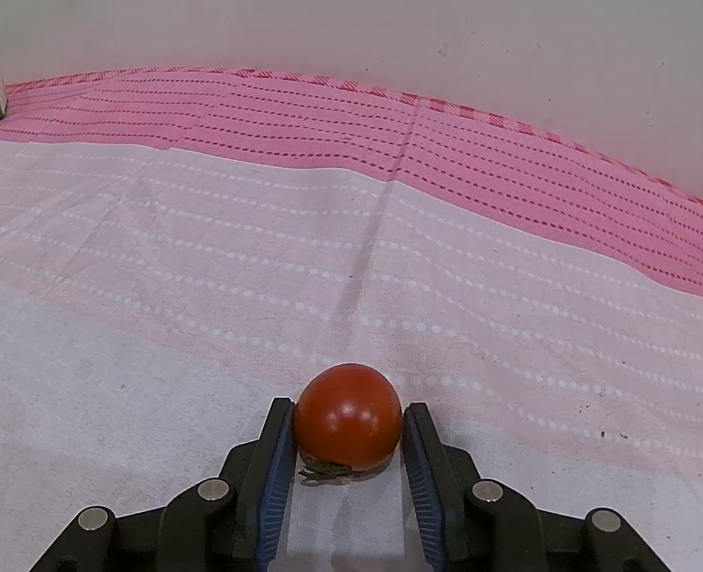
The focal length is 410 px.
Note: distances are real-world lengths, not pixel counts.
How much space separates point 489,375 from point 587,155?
0.256 meters

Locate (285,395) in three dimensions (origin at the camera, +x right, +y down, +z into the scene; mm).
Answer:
(-22, 36, 130)

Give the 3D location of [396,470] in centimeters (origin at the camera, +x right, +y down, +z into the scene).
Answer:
(1.4, 5.6, 11.5)

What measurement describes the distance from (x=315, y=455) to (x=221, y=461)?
0.105ft

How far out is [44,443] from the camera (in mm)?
103

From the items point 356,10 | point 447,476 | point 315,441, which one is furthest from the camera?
point 356,10

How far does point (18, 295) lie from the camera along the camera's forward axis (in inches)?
5.67

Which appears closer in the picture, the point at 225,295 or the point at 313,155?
the point at 225,295

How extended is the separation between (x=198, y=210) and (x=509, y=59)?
0.273m

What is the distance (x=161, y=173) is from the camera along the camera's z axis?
21.3 centimetres

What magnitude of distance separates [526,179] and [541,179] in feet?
0.050

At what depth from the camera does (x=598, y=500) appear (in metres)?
0.110

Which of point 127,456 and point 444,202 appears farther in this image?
point 444,202

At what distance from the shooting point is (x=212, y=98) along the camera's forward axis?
0.290 m

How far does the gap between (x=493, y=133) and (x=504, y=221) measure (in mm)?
117

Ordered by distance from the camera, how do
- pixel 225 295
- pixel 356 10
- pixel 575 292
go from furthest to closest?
pixel 356 10, pixel 575 292, pixel 225 295

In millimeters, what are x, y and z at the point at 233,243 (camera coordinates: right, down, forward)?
(-53, -19, 178)

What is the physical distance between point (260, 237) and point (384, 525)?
13.1 cm

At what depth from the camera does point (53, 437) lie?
0.105 meters

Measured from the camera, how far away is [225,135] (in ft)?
0.815

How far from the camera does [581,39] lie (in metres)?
0.252

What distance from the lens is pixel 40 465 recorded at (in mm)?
98

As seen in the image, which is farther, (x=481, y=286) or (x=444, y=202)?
(x=444, y=202)
